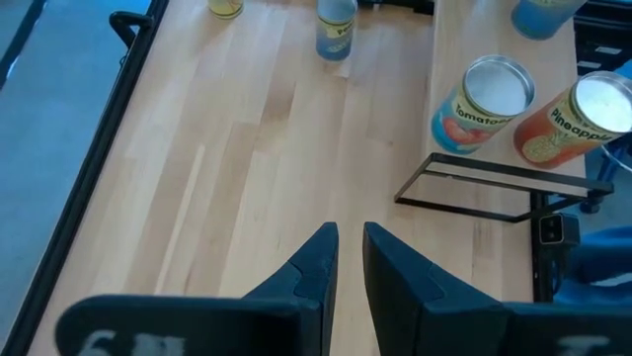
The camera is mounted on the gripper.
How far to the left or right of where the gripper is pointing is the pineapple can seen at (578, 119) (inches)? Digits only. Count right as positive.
9.5
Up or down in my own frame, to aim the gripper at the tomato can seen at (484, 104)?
up
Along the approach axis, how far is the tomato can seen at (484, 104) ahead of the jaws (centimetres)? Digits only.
21.6
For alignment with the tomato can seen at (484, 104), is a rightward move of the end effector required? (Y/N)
Y
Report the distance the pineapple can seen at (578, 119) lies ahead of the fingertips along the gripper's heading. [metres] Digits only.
0.214
